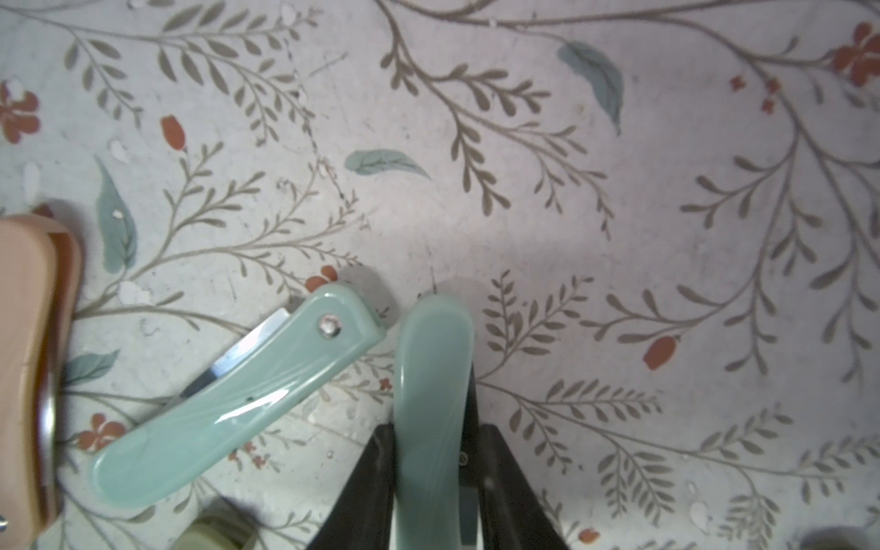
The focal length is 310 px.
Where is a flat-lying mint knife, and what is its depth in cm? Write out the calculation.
Position in the image: (304, 344)
Edge pixels: (102, 499), (363, 299)
Apparent span = sqrt((363 - 102)^2 + (499 - 299)^2) = 329 px
Physical span: about 9.8 cm
Distance from the camera = focal length * physical span / apparent span = 310 * 9.8 / 329 = 9.2 cm
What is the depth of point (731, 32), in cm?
8.6
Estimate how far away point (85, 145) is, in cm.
9.2
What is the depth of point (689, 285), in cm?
9.3
